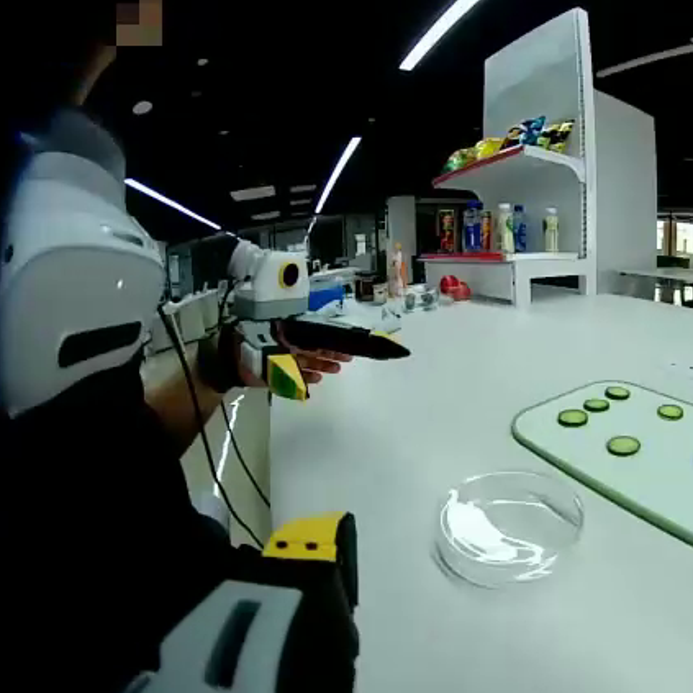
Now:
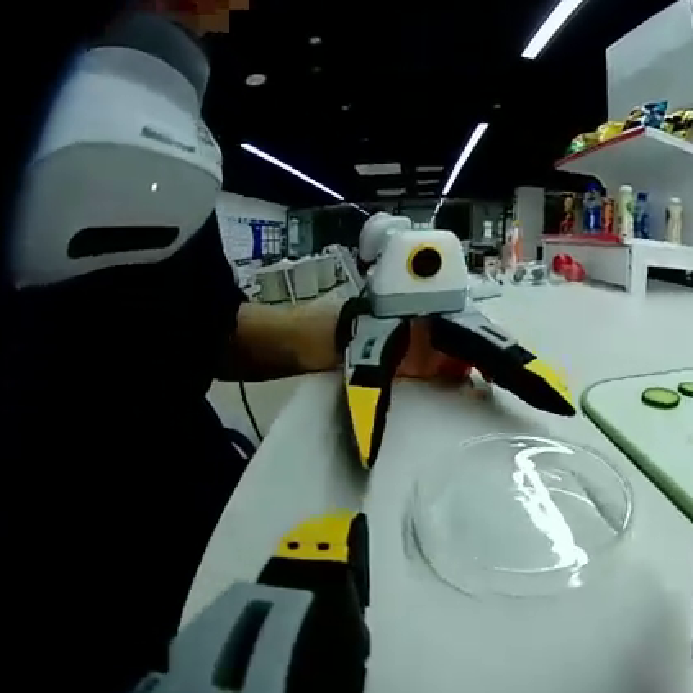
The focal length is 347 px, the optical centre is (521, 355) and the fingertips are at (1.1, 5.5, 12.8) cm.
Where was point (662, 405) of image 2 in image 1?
[575, 424]
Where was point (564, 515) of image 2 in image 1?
[531, 521]
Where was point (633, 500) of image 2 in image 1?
[581, 502]
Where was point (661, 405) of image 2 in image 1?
[574, 424]
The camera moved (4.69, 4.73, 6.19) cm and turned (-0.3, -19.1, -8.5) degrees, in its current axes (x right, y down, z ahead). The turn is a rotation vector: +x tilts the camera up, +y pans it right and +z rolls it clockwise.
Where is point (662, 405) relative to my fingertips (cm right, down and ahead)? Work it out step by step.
In image 1: (575, 424)
Lens distortion: small
Without the rotation = (575, 424) rotated by (0.3, 19.1, 8.5) degrees = (692, 447)
Parallax in y = 447 - 405 = 42 px
Pixels from centre = 447 - 355 = 92 px
Depth = (focal length * move down - pixels from centre * move ahead) / parallax = (347 * 4.73 - 92 * 6.19) / 42 = (1641.31 - 569.48) / 42 = 1071.83 / 42 = 25.5 cm
Right of the camera ≈ 11.1 cm
Down from the camera ≈ 3.9 cm
Offset = (right, down, depth) - fingertips = (11.1, 3.9, 25.5) - (1.1, 5.5, 12.8) = (10.0, -1.6, 12.7) cm
Would closing now pinch that exact spot? no
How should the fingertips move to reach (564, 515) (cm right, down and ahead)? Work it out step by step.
In image 1: (531, 521)
Lens distortion: significant, but it mostly cancels in the depth
Without the rotation = (531, 521) rotated by (0.3, 19.1, 8.5) degrees = (625, 536)
Parallax in x = 625 - 564 = 61 px
Pixels from centre = 625 - 521 = 104 px
Depth = (focal length * move right - pixels from centre * move ahead) / parallax = (347 * 4.69 - 104 * 6.19) / 61 = (1627.43 - 643.76) / 61 = 983.67 / 61 = 16.1 cm
Right of the camera ≈ 2.2 cm
Down from the camera ≈ 8.1 cm
Offset = (right, down, depth) - fingertips = (2.2, 8.1, 16.1) - (1.1, 5.5, 12.8) = (1.1, 2.6, 3.3) cm
Would closing now pinch that exact spot? no
